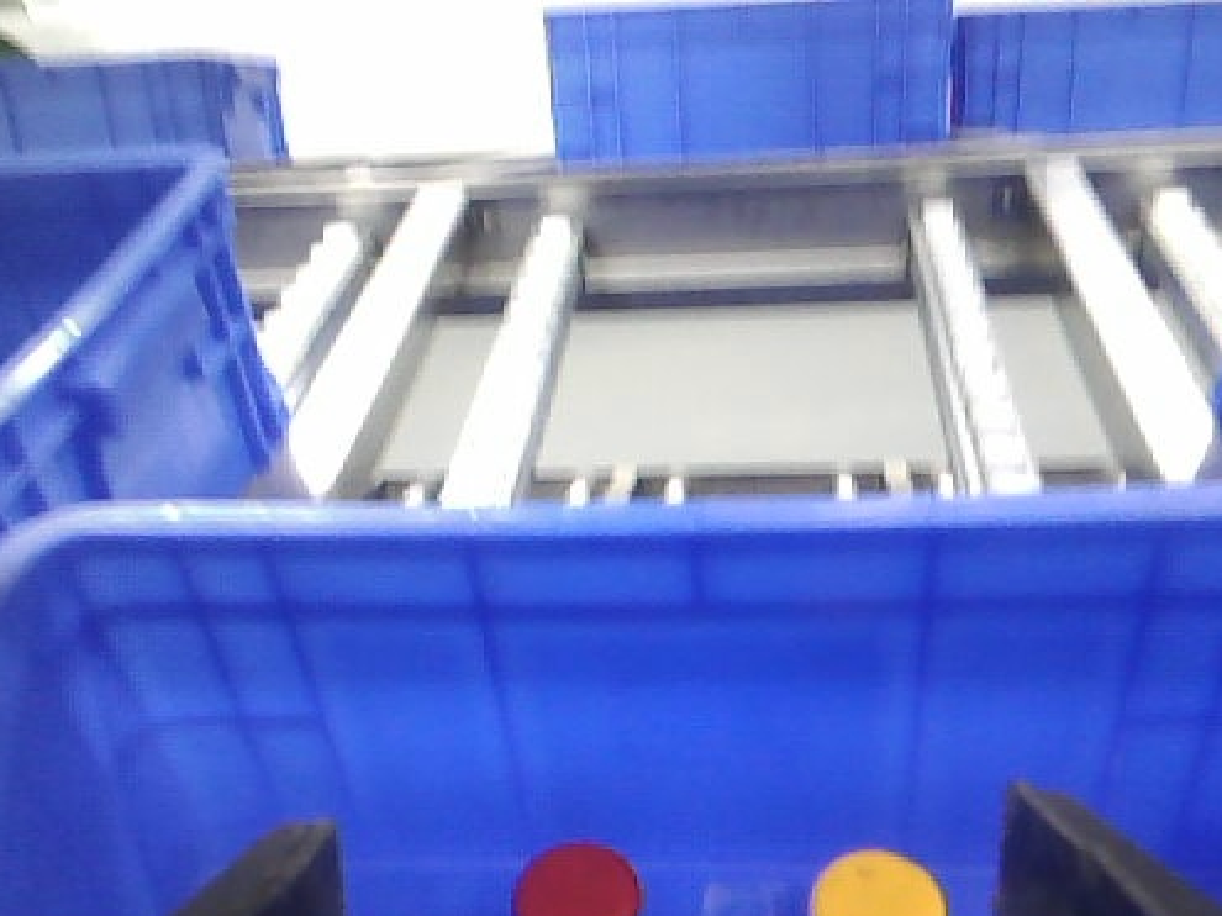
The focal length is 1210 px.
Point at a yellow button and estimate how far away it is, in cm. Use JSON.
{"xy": [880, 912], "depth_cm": 35.0}
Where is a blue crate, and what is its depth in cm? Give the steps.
Location: (808, 75)
Endpoints: (554, 89), (949, 70)
Size in the image = sqrt((949 - 554)**2 + (89 - 70)**2) = 395 px
True size ~ 42.8 cm
Distance = focal length * true size / size in the image = 1210 * 42.8 / 395 = 131.1 cm
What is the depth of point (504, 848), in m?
0.46
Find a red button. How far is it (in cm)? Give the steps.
Location: (578, 895)
Endpoints: (514, 901), (640, 901)
Size in the image = 640 - 514 = 126 px
True size ~ 3.8 cm
Distance = focal length * true size / size in the image = 1210 * 3.8 / 126 = 36.5 cm
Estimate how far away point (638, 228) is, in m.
1.02
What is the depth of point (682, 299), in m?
1.03
